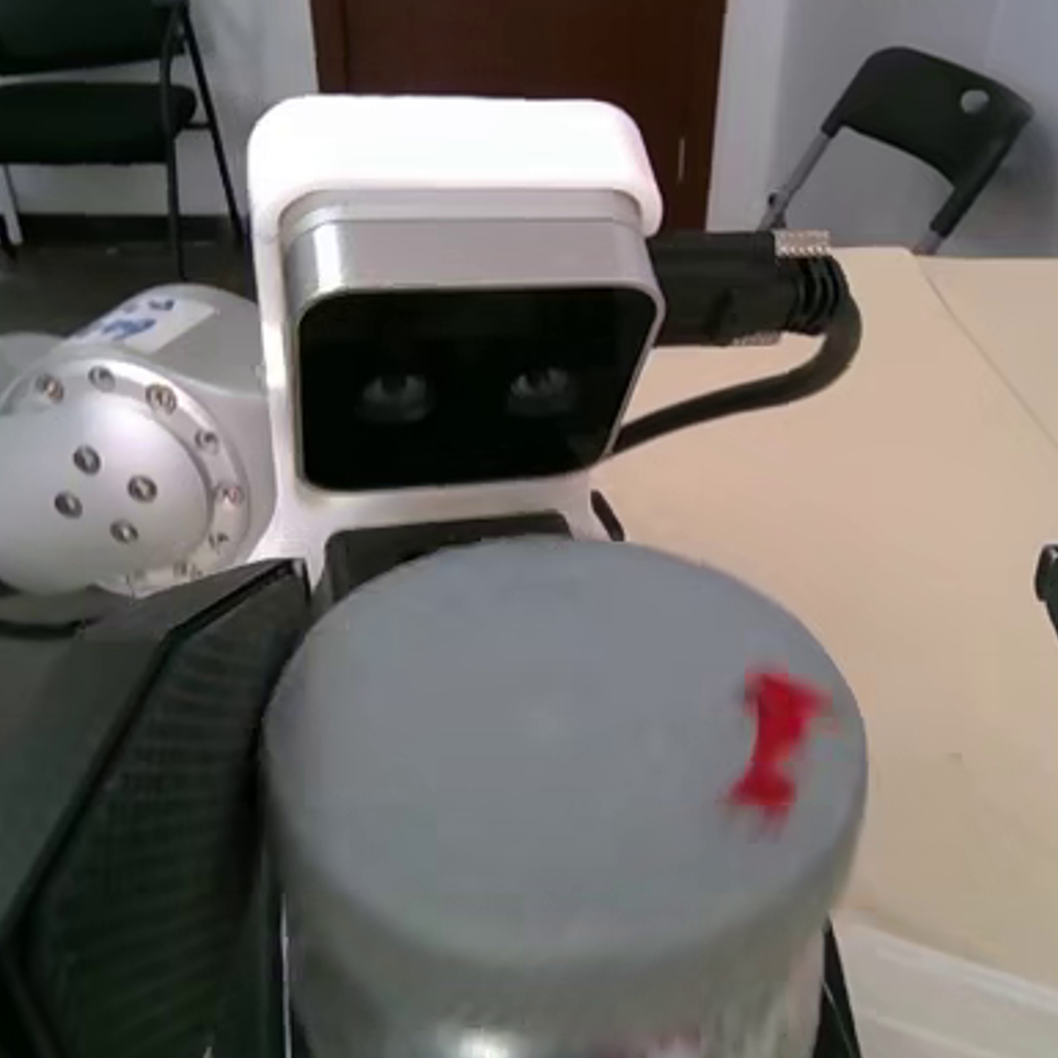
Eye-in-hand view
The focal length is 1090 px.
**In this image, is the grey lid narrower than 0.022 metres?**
no

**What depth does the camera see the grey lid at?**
0.078 metres

